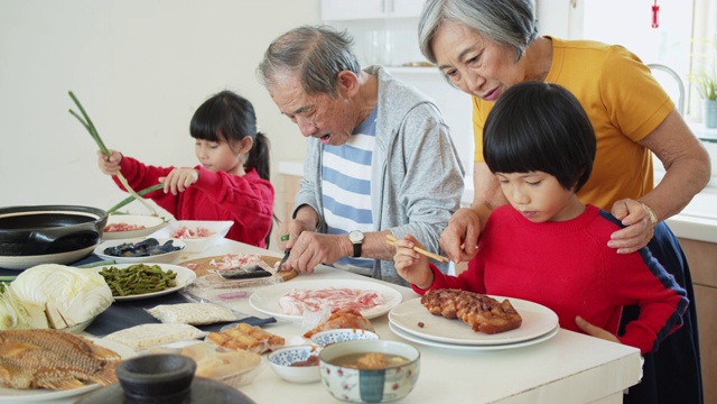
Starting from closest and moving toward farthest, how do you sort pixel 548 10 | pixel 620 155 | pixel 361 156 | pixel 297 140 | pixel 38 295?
pixel 38 295 < pixel 620 155 < pixel 361 156 < pixel 548 10 < pixel 297 140

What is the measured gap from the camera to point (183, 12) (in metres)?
4.62

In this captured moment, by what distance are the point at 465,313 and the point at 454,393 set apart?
0.86 feet

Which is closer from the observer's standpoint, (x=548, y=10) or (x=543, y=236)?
(x=543, y=236)

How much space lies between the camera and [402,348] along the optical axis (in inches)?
50.7

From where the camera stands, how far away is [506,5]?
1.95m

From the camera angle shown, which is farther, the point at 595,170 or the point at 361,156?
the point at 361,156

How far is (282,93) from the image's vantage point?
2369 mm

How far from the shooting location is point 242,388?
134 cm

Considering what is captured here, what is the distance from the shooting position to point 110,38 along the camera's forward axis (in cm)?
439

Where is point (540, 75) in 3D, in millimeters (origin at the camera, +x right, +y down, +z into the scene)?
(442, -306, 2049)

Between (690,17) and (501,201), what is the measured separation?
2.23 meters

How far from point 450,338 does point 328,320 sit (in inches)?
9.4

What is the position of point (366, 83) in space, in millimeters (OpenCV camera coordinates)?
(25, -351, 2502)

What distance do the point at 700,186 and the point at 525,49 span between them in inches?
20.2

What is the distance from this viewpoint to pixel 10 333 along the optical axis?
1.41 meters

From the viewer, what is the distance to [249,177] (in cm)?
342

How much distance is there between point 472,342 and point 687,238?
1850mm

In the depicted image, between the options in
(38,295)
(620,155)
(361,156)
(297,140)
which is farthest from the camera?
(297,140)

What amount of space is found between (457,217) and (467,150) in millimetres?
2588

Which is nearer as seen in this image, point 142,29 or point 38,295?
point 38,295

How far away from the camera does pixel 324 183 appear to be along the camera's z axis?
2662 mm

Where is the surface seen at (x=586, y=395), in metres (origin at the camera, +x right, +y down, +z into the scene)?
(0.38, 0.32, 1.42)
